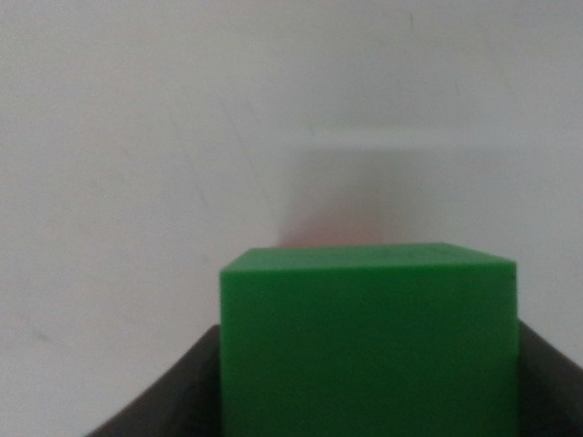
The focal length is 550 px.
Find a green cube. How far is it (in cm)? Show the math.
Pixel: (372, 328)
Endpoints: (221, 340), (516, 340)
Apparent size = 516 - 221 = 295 px
Actual size ≈ 5.3 cm
Depth = focal length × actual size / apparent size = 550 × 5.3 / 295 = 9.9 cm
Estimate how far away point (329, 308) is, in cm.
9.4
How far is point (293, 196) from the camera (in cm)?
24.9
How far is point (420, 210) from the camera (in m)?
0.26
